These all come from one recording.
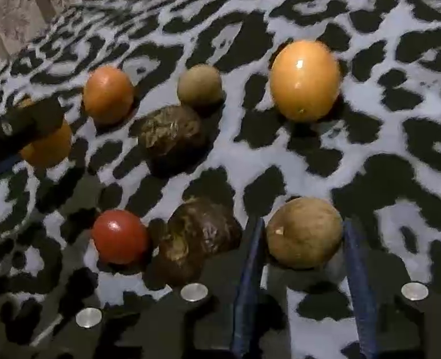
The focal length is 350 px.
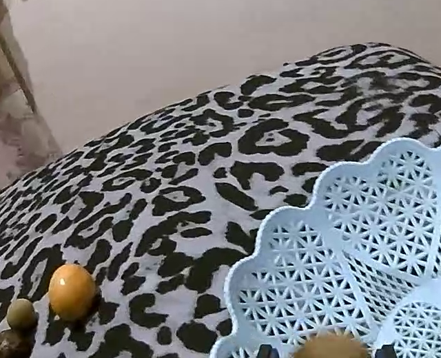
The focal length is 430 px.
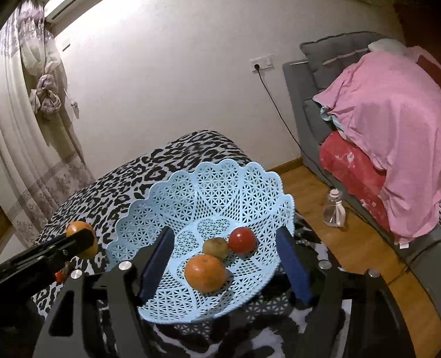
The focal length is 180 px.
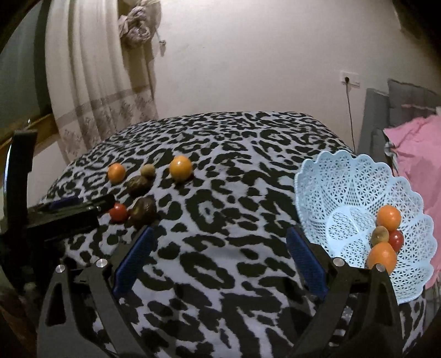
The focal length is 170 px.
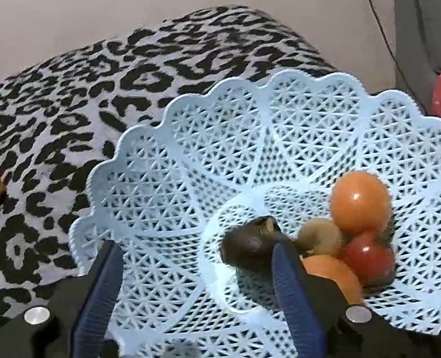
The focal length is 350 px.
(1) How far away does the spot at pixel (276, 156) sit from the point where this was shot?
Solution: 24.9 centimeters
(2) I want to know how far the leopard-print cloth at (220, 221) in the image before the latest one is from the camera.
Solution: 20.2 centimeters
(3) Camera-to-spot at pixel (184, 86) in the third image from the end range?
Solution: 110.4 centimeters
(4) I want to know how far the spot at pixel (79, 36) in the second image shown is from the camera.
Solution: 125.4 centimeters
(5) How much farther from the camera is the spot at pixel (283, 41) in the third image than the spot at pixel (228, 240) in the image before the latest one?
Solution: 84.3 centimeters
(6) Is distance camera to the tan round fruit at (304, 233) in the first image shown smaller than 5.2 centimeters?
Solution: no
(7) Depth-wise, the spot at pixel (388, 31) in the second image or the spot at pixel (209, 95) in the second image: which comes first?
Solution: the spot at pixel (209, 95) in the second image
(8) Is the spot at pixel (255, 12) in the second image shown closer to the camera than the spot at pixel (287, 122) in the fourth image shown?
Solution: no
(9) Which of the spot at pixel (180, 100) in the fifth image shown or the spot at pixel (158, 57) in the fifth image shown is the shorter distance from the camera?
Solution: the spot at pixel (180, 100) in the fifth image shown
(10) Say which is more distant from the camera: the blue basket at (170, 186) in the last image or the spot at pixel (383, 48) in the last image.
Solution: the spot at pixel (383, 48) in the last image
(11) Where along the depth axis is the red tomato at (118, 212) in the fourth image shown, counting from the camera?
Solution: 20.6 centimeters
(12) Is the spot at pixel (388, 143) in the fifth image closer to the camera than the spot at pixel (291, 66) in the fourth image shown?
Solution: yes
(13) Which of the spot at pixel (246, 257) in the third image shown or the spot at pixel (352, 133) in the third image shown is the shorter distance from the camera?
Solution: the spot at pixel (246, 257) in the third image shown
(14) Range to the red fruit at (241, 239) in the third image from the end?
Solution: 17.6 centimeters
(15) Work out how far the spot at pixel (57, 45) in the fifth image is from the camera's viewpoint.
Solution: 115.6 centimeters
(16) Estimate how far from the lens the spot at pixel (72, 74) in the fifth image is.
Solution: 47.9 centimeters
